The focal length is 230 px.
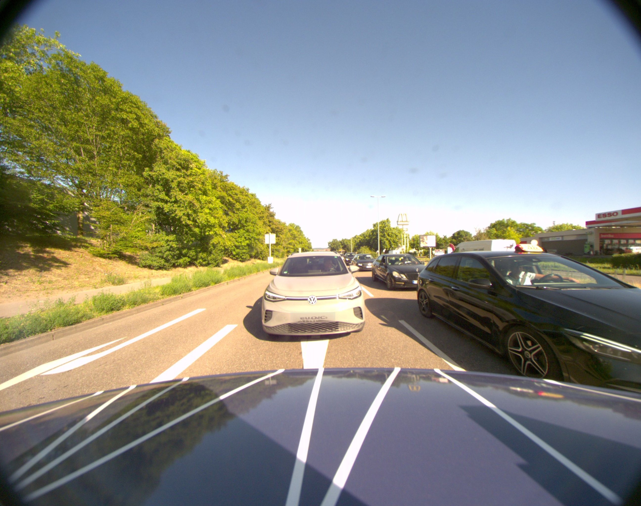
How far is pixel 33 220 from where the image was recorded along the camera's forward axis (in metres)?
9.99

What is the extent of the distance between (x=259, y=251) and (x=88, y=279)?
25.9 metres

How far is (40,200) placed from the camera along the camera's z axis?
10.6 meters

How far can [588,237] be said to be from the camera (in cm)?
3493

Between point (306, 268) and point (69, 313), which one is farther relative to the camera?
point (69, 313)

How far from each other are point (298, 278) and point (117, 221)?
1622 centimetres

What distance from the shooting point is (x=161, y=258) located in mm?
14724

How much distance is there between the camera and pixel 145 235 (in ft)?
53.7

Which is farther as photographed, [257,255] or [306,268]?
[257,255]

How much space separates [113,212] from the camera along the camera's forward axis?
51.6 ft

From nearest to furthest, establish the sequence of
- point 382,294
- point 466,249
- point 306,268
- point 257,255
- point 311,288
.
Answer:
point 311,288 → point 306,268 → point 382,294 → point 466,249 → point 257,255

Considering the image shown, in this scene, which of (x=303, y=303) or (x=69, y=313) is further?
(x=69, y=313)

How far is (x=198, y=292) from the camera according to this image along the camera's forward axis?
9947 millimetres

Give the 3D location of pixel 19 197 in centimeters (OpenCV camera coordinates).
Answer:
(-1273, -242, 947)

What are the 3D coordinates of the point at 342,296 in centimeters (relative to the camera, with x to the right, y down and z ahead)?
(35, 69, 383)

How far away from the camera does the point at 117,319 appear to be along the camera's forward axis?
5.96 meters

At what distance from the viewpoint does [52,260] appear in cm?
1052

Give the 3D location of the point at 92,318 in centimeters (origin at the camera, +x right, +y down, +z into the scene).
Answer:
(-580, 158, 569)

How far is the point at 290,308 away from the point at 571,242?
5457 cm

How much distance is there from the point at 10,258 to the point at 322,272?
45.2 ft

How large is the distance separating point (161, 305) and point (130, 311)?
1064mm

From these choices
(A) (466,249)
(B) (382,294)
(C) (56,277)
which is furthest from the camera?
(A) (466,249)

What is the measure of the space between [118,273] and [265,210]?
3126 centimetres
